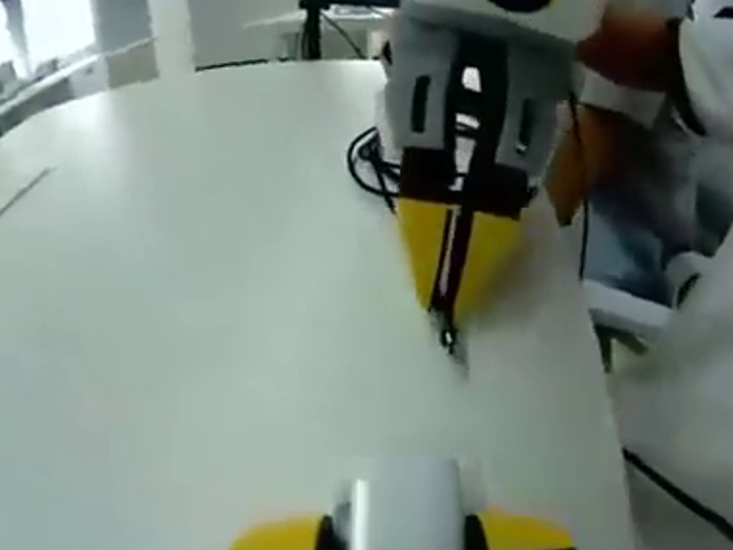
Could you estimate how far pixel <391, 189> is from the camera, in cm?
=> Around 28.3 cm
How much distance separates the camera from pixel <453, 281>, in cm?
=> Around 17.2 cm
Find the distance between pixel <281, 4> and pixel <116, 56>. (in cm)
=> Around 207.7 cm
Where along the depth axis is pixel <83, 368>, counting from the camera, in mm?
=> Around 168 mm
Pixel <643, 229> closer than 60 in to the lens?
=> Yes
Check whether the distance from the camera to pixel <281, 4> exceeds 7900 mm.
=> No
